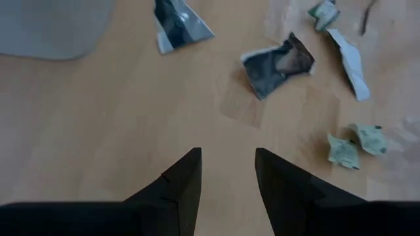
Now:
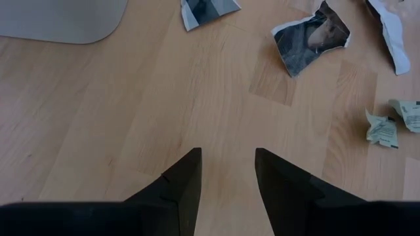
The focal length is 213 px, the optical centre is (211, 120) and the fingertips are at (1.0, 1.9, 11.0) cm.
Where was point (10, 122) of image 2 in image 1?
out of view
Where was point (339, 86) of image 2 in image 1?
[304, 110]
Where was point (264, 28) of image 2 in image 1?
[235, 54]
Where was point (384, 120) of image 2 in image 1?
[344, 143]
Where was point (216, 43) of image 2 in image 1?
[189, 66]
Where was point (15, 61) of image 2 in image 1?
out of view
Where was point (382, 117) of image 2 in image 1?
[344, 140]
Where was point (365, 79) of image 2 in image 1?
[328, 104]
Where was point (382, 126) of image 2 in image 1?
[344, 148]
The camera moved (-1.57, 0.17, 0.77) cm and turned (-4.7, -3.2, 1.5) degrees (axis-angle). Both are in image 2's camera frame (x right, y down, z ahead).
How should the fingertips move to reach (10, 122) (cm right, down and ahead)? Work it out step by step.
Same point in image 1: out of view, so can't triangulate
Depth ≈ 15.4 cm
Right of the camera ≈ -14.7 cm
Down from the camera ≈ 0.2 cm
Offset = (right, down, depth) - fingertips = (-14.7, 0.2, 15.4) - (1.0, 1.9, 11.0) = (-15.7, -1.7, 4.4) cm
If I closed now, would that point be between the fingertips? no
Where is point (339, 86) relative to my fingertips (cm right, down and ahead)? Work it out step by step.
Same point in image 1: (304, 110)
Lens distortion: small
With the camera's turn undone = (304, 110) rotated by (4.7, 3.2, -1.5) degrees = (319, 89)
Disparity in x = 319 - 339 = -20 px
Pixels from centre = 319 - 211 = 108 px
Depth = (focal length * move right - pixels from centre * move ahead) / disparity = (213 * (-1.57) - 108 * 0.77) / (-20) = (-334.41 - 83.16) / (-20) = -417.57 / (-20) = 20.9 cm
Right of the camera ≈ 12.7 cm
Down from the camera ≈ -3.4 cm
Offset = (right, down, depth) - fingertips = (12.7, -3.4, 20.9) - (1.0, 1.9, 11.0) = (11.7, -5.3, 9.9) cm
If I closed now, would that point be between the fingertips? no
